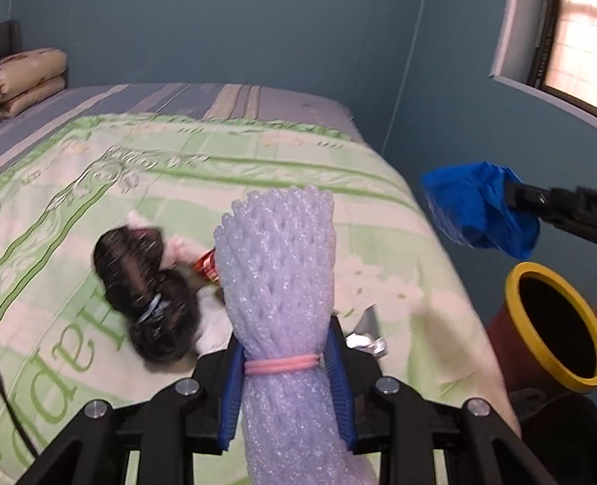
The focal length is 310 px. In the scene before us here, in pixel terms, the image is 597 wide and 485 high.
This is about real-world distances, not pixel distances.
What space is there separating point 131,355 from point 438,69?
4.997 ft

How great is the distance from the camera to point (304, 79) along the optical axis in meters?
1.543

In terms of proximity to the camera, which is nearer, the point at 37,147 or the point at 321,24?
the point at 37,147

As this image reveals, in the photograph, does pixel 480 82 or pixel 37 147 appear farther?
pixel 480 82

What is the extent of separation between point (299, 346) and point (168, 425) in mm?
51

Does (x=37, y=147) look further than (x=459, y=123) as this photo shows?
No

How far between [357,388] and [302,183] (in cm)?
50.4

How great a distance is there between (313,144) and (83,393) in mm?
682

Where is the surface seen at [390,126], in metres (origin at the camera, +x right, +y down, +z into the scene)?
(0.558, -0.704, 1.711)

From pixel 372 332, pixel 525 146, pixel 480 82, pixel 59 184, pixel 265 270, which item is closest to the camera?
pixel 265 270

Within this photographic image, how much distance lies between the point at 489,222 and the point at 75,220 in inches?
20.59

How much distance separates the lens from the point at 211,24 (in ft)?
4.304

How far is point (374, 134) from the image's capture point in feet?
5.732

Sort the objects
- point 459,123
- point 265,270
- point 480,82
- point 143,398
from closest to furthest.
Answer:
point 265,270 < point 143,398 < point 480,82 < point 459,123

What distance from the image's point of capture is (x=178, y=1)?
1.199 metres

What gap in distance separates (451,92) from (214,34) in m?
1.238

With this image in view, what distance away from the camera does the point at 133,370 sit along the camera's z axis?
235 mm

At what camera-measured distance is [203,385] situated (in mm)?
79

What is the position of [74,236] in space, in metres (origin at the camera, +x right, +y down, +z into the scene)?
(-0.329, -0.012, 0.365)

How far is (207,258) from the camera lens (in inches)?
11.07

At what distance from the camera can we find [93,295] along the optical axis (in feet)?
0.970

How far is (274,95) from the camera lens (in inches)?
54.73

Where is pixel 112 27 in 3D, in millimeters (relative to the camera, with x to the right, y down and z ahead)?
(-1068, -1283, 1219)
